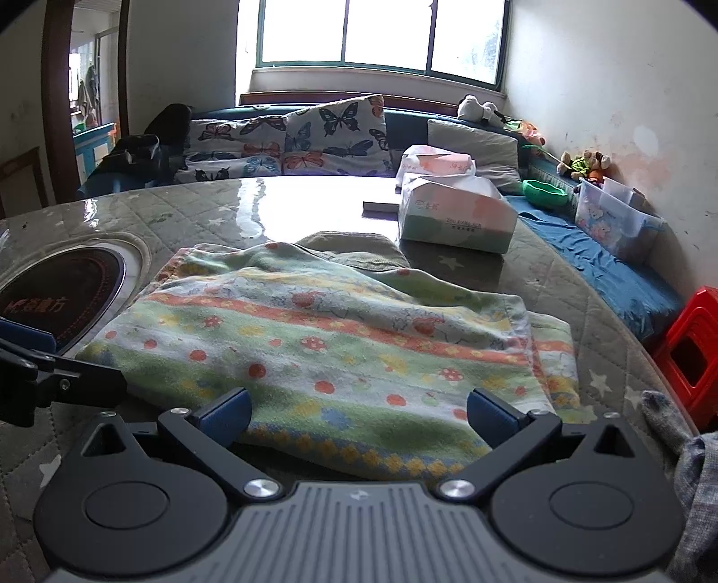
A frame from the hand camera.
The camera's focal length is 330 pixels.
**Depth estimate for the spot at pixel [387, 362], please. (in m) Round it. Digits only.**
0.2

**Figure out the depth difference between the spot at pixel [460, 122] and the closer spot at pixel [159, 398]
(in m) Round it. Digits only.**
1.6

**What's the depth to the spot at pixel [575, 93]? (in m) Round it. Digits only.**
1.5

**Is the spot at pixel [581, 222] or is the spot at pixel [453, 129] the farther one from the camera?**
spot at pixel [453, 129]

